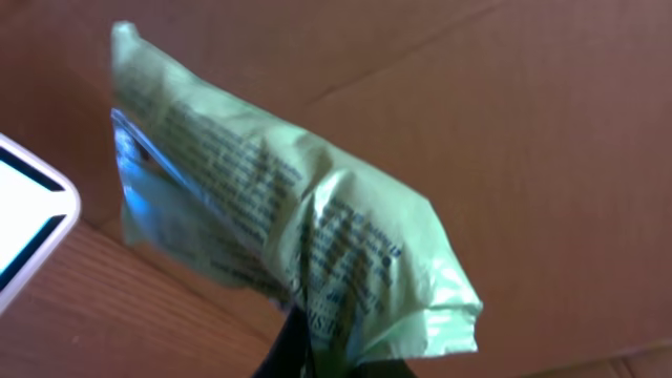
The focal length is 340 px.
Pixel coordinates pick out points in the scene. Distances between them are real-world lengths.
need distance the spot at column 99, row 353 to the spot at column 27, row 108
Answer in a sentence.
The spot at column 99, row 353 and the spot at column 27, row 108 sit about 191 mm from each other.

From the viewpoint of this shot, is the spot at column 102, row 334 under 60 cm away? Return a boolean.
True

